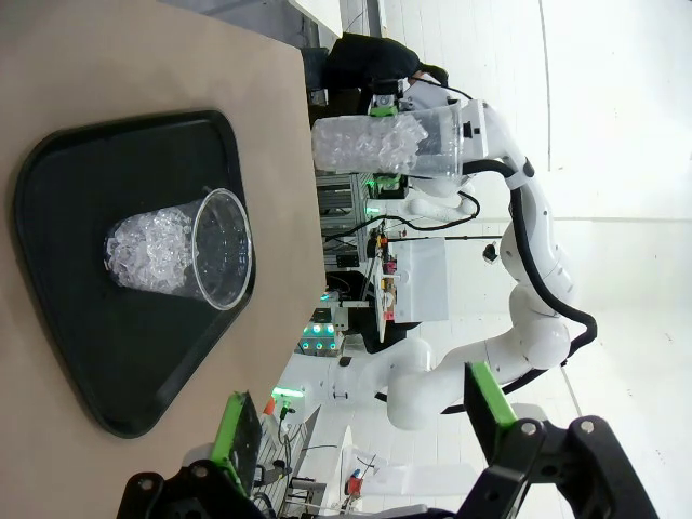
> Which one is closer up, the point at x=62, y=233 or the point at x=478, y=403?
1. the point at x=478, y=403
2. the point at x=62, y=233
1. the point at x=478, y=403
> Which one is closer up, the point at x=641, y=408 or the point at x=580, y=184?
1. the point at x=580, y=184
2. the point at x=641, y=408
2. the point at x=641, y=408
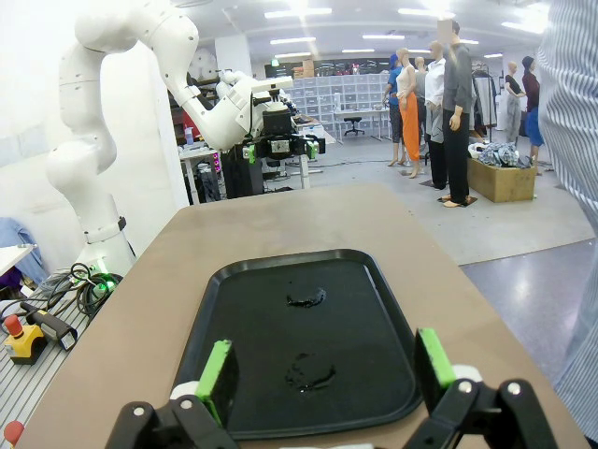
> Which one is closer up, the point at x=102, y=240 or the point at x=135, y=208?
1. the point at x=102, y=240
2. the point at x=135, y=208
1. the point at x=102, y=240
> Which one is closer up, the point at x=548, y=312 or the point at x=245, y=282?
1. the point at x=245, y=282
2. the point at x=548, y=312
1. the point at x=245, y=282
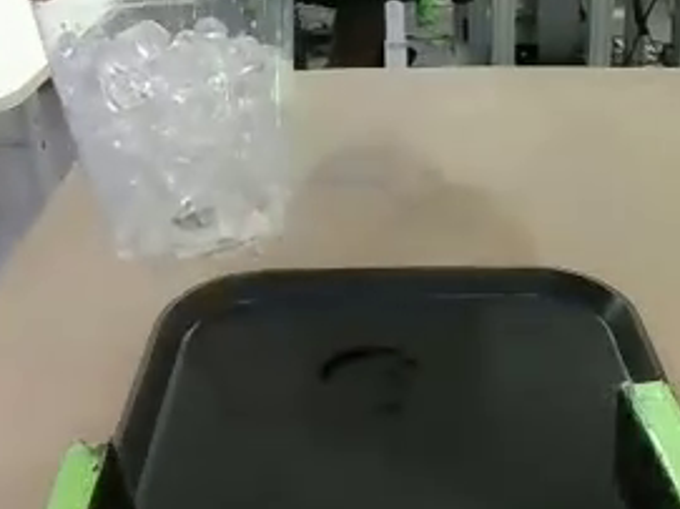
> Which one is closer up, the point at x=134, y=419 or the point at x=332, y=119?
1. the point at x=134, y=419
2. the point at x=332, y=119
1. the point at x=134, y=419
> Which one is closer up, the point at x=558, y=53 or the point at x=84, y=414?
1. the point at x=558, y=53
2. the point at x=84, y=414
2. the point at x=84, y=414
